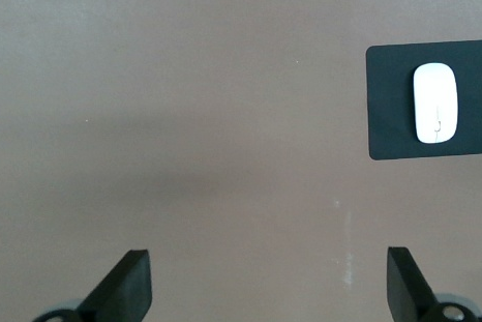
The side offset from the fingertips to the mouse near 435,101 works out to 201 millimetres right.
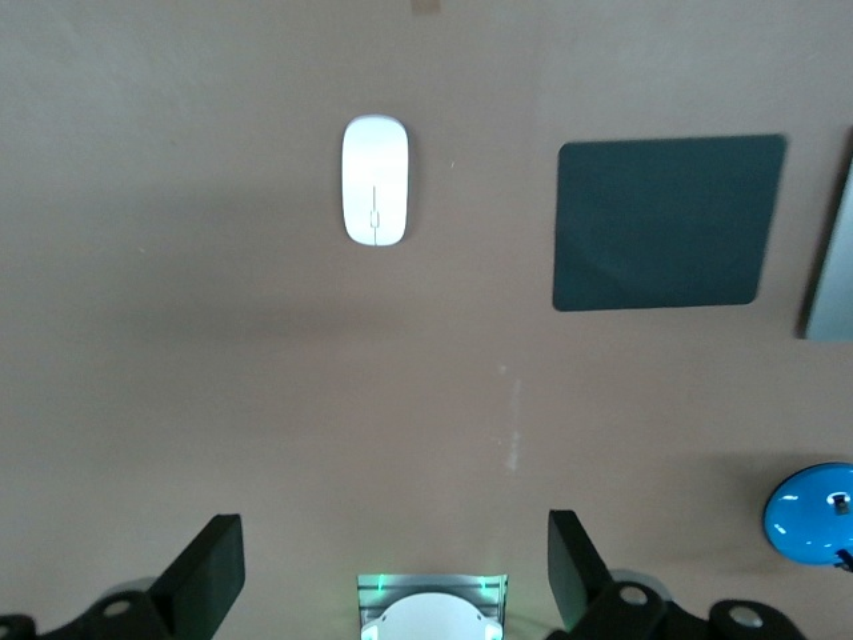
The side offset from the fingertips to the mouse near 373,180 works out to 40 millimetres left.
